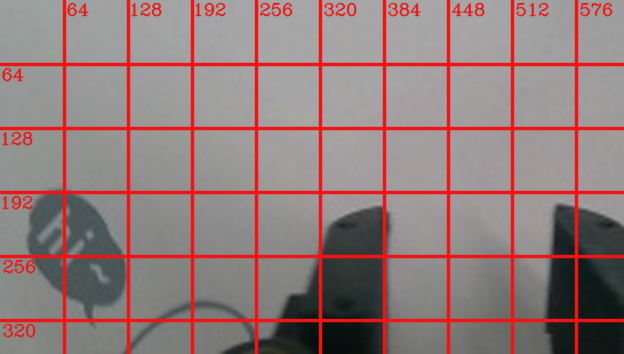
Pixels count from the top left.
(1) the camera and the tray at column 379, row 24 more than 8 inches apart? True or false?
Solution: false
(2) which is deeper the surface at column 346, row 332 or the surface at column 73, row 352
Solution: surface at column 73, row 352
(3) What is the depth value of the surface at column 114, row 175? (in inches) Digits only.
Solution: 6.2
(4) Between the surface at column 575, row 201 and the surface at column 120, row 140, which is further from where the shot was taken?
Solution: surface at column 120, row 140
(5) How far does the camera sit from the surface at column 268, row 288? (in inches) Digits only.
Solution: 5.5
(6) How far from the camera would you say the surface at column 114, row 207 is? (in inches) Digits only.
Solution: 6.1
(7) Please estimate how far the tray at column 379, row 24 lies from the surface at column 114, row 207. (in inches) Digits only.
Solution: 2.9
